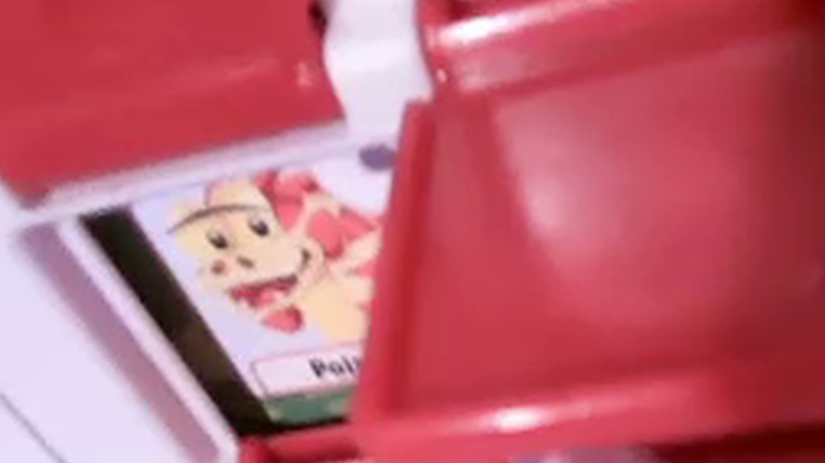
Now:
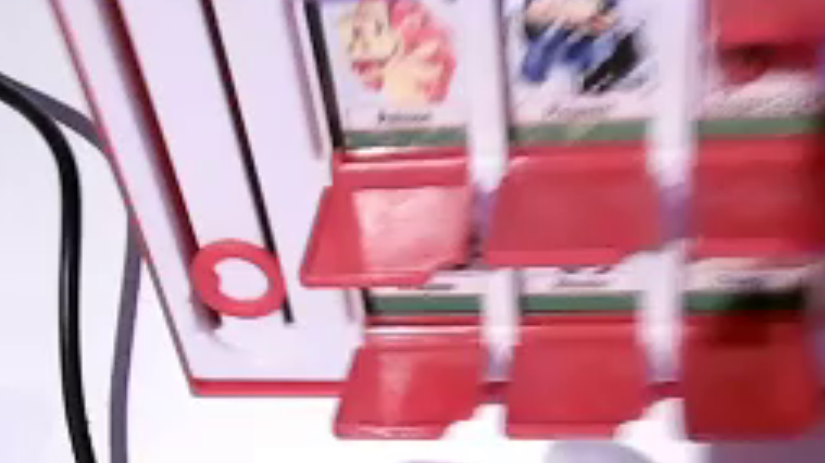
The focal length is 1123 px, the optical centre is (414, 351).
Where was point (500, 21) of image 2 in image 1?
hidden
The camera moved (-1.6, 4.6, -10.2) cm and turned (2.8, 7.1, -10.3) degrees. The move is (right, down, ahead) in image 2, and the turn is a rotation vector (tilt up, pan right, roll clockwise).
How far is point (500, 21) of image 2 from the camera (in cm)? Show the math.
Same point in image 1: hidden, so can't triangulate
Estimated depth ≈ 18.3 cm
